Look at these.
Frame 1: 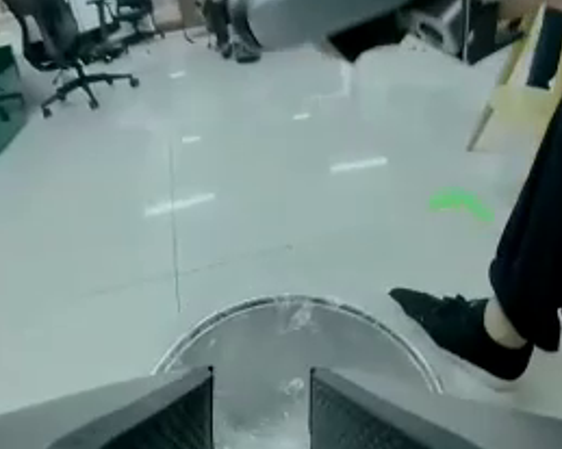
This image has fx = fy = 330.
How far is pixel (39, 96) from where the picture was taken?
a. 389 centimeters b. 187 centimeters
b
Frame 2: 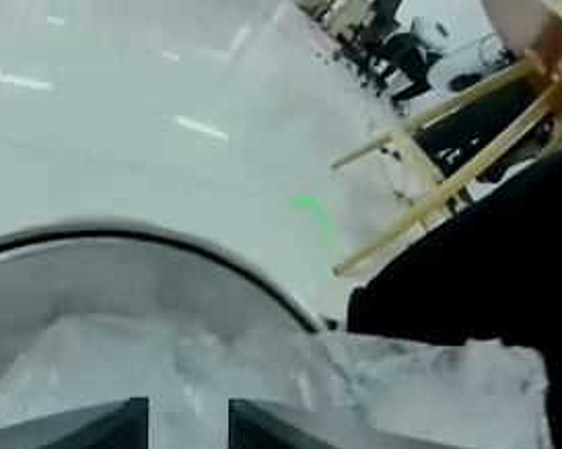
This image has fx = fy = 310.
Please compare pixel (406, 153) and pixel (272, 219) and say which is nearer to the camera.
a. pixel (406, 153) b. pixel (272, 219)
b
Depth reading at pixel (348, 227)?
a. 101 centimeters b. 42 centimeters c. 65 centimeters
a
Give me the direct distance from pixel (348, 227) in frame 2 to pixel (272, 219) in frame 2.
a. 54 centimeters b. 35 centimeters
b
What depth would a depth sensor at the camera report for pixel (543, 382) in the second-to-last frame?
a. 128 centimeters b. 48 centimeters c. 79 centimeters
b
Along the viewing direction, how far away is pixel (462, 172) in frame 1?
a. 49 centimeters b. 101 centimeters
b
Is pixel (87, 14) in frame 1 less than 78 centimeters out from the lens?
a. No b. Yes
a
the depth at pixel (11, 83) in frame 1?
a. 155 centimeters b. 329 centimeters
a
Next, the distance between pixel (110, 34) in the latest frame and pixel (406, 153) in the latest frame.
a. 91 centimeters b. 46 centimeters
a
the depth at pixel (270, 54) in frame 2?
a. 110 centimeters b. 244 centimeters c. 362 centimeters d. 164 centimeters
d
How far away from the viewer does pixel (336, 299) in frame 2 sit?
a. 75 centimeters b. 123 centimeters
a
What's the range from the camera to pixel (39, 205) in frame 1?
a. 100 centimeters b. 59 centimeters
a
